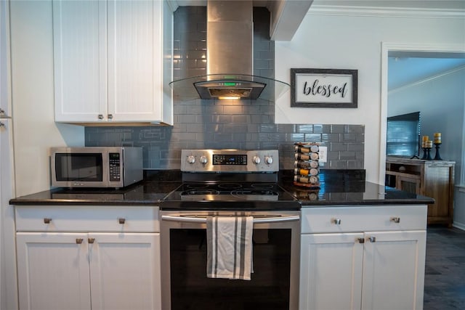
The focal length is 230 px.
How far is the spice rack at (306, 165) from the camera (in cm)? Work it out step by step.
Edge pixels: (307, 142), (306, 187)
Physical span ≈ 32.8 cm
Span in the image = √((307 - 306)² + (187 - 142)²) = 45 px
Depth = focal length × physical span / span in the image = 230 × 32.8 / 45 = 167.6 cm
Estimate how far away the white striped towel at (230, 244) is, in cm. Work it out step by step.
Edge pixels: (230, 217), (230, 279)
Physical span ≈ 33.7 cm
Span in the image = 279 - 217 = 62 px
Depth = focal length × physical span / span in the image = 230 × 33.7 / 62 = 125.0 cm
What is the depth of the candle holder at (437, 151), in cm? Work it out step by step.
Edge pixels: (437, 143), (438, 160)
Physical span ≈ 26.2 cm
Span in the image = √((438 - 437)² + (160 - 143)²) = 17 px
Depth = focal length × physical span / span in the image = 230 × 26.2 / 17 = 354.5 cm
